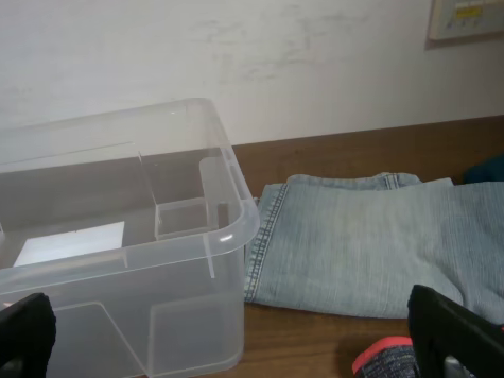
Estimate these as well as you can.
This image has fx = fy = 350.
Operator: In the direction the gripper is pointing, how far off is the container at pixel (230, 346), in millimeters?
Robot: The container at pixel (230, 346) is 114mm ahead.
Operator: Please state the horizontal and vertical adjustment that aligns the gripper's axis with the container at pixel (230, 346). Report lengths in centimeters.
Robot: It's 1.0cm to the right and 14.7cm down in the gripper's frame.
